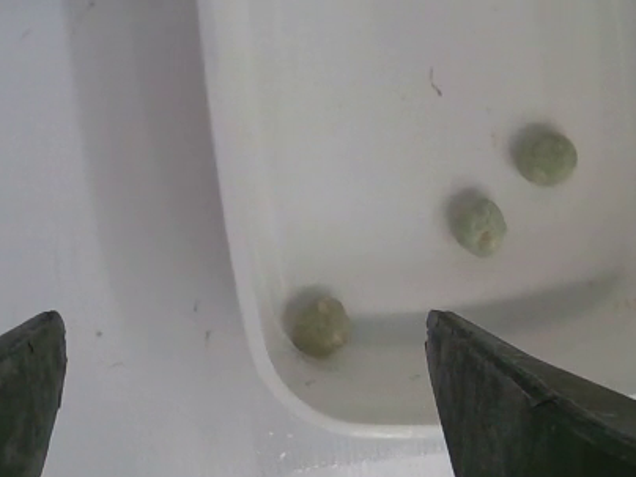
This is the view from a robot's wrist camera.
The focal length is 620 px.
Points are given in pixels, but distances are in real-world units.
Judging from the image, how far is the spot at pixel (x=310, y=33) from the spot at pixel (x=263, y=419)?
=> Best guess: 23.7 centimeters.
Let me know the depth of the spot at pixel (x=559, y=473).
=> The depth is 8.9 centimeters.
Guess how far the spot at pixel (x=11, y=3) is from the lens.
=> I'd estimate 34.5 centimeters.
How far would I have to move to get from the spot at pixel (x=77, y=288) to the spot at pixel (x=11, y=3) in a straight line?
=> My estimate is 17.3 centimeters.
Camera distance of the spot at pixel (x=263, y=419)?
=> I'd say 37.6 centimeters.
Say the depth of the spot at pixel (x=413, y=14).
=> Depth: 38.0 centimeters.
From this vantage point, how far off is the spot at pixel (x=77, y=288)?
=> I'd estimate 35.6 centimeters.
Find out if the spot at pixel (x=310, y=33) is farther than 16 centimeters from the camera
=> Yes.
